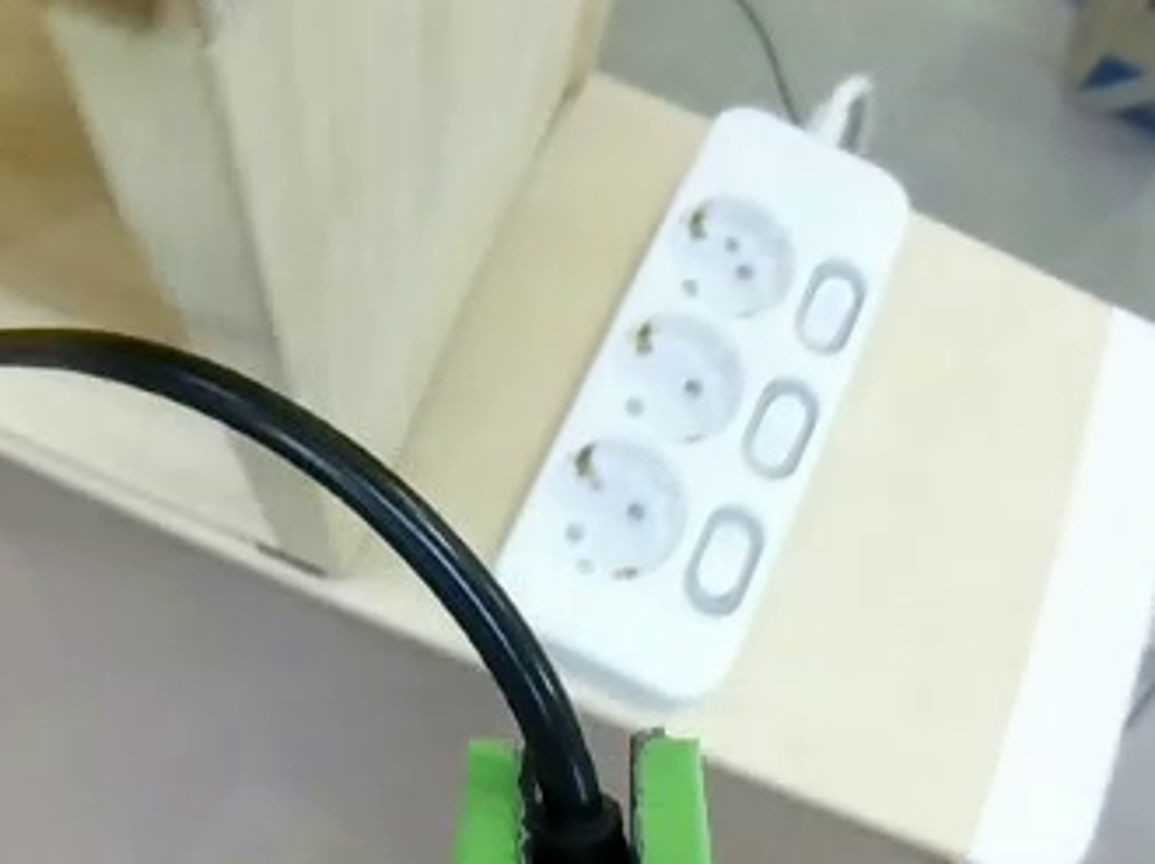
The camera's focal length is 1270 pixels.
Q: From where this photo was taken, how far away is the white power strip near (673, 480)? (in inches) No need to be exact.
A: about 14 in
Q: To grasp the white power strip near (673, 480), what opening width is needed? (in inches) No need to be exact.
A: about 3 in
